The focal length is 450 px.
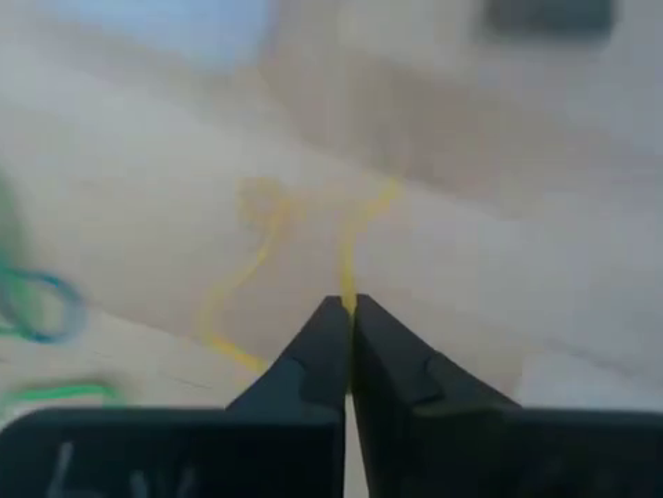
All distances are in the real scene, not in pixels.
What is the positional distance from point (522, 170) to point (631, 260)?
0.062 m

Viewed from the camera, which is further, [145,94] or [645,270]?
[645,270]

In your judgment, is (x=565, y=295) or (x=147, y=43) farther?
(x=565, y=295)

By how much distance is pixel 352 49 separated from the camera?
189 millimetres

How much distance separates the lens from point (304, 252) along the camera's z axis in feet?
0.631

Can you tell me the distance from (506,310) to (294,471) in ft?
0.601

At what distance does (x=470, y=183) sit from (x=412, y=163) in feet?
0.086

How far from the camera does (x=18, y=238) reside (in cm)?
18.2

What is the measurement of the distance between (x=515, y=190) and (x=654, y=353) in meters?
0.095

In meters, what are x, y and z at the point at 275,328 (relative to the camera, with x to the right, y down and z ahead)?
(-0.024, 0.034, 0.193)

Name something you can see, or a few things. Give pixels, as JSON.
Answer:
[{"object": "yellow rubber band", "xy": [346, 282]}]

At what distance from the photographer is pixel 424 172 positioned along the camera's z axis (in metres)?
0.194

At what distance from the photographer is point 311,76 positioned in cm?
18.8

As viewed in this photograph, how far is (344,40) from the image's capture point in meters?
0.188

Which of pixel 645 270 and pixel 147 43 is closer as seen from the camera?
pixel 147 43

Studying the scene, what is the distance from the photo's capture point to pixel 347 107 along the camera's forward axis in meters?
0.190

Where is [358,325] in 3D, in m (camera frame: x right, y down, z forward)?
(0.005, 0.015, 0.089)

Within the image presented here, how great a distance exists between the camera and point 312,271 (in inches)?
7.60
